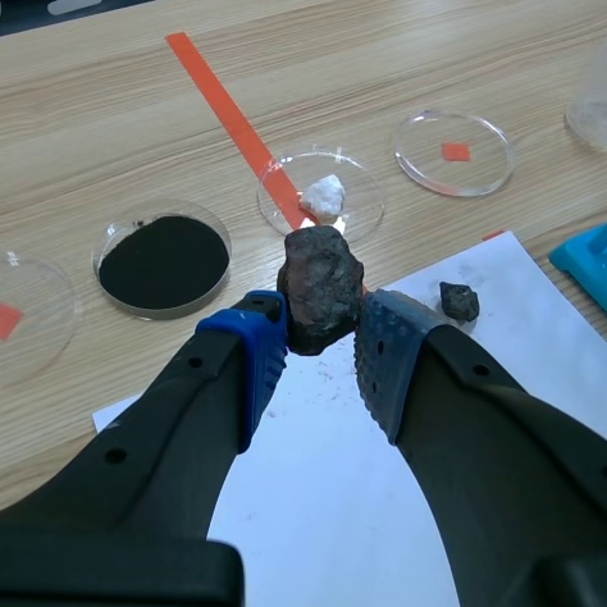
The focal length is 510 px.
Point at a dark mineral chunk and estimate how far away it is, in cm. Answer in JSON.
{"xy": [319, 274], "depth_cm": 13.5}
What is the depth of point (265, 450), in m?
0.263
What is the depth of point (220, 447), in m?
0.110
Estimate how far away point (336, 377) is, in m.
0.286
